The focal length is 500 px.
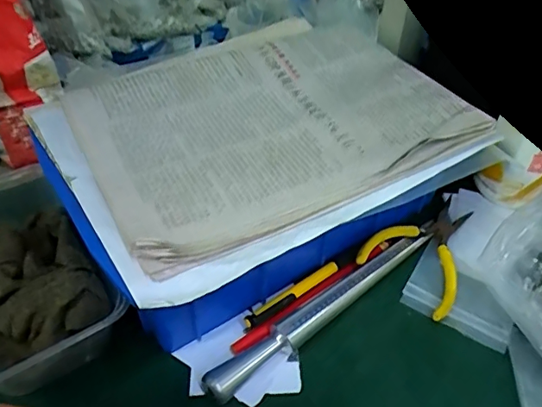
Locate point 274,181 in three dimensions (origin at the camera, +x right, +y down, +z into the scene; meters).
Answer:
(0.003, -0.015, 0.336)

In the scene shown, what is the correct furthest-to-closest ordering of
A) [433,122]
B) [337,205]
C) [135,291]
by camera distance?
1. [433,122]
2. [337,205]
3. [135,291]

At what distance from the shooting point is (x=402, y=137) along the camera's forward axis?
36.5 centimetres

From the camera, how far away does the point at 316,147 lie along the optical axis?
14.25 inches

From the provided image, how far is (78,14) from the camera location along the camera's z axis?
1.513 metres

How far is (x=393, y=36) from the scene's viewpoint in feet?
1.449

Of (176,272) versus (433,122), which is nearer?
(176,272)

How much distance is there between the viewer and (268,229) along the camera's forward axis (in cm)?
31.0

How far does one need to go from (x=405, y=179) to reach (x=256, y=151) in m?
0.104

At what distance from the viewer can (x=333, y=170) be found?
34.4 centimetres

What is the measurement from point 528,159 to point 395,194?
0.153 m

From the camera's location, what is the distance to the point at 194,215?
12.33 inches

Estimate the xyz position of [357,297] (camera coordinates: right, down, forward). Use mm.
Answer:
(66, 72, 382)

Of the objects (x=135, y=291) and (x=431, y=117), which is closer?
(x=135, y=291)

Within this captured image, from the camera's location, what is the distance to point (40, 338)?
315 millimetres

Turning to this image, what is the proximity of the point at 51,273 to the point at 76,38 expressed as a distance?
4.470 ft

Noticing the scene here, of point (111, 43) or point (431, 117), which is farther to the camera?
point (111, 43)

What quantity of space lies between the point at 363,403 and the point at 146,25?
1.475 m

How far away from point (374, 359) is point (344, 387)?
0.031 m

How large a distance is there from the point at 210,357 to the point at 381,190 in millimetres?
166

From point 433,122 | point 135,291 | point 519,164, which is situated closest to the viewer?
point 135,291

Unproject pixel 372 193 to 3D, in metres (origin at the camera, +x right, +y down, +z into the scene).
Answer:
(0.067, -0.007, 0.333)

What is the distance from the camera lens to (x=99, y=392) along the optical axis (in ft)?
1.148
